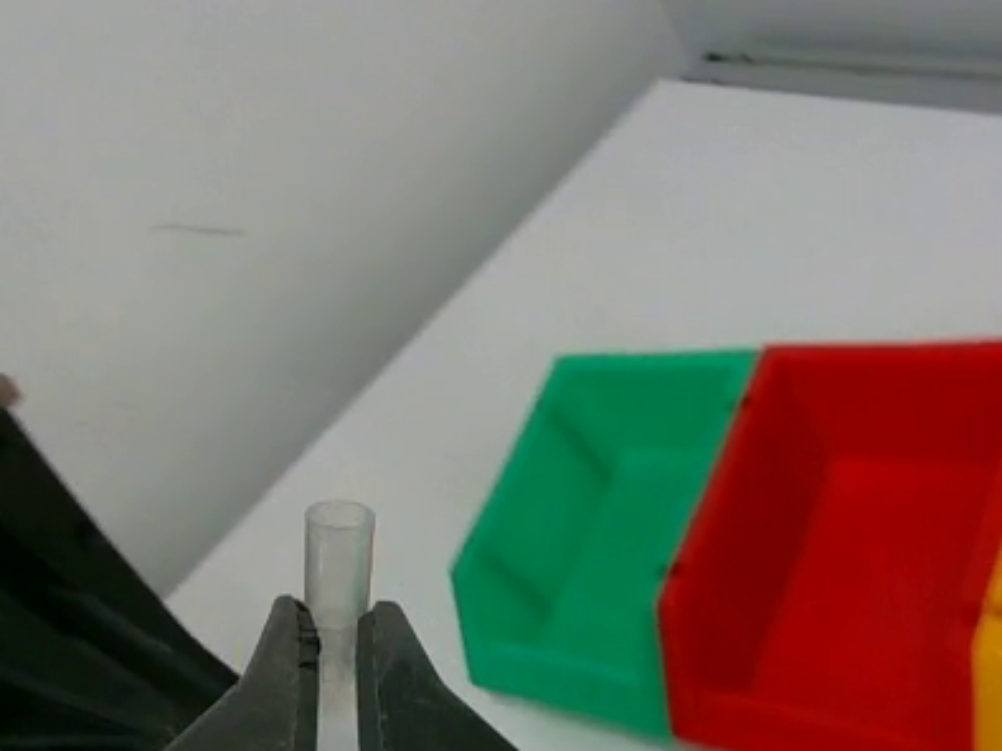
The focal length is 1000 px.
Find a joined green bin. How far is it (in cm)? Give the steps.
Location: (559, 569)
Edges: (548, 701), (630, 355)
Apparent span = √((630 - 548)² + (701 - 355)²) = 356 px
Actual span ≈ 18.1 cm
Depth = focal length × actual span / apparent span = 1000 × 18.1 / 356 = 50.8 cm
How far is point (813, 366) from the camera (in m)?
0.439
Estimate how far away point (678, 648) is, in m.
0.412
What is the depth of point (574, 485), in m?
0.553
